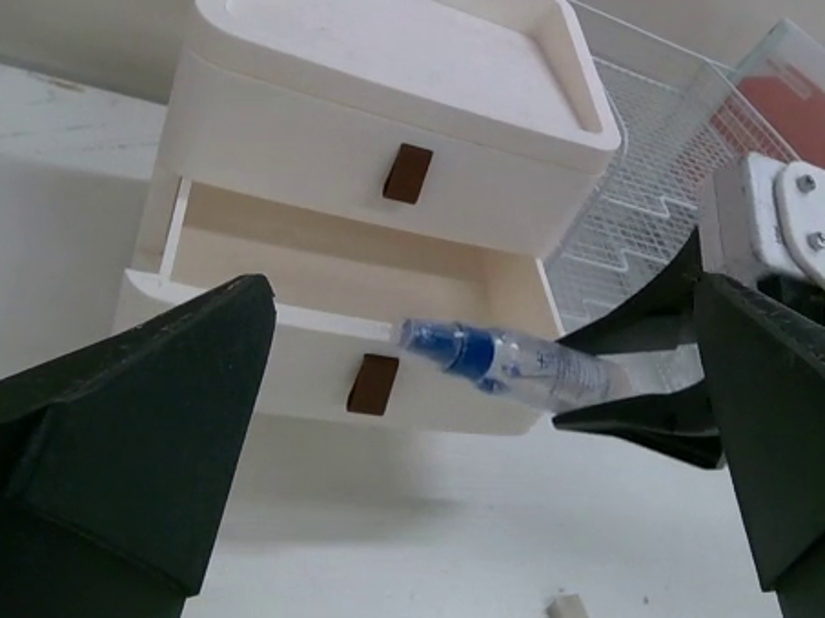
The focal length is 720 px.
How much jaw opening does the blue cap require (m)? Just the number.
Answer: 0.018
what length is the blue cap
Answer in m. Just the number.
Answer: 0.040
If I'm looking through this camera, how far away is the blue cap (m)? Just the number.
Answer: 0.291
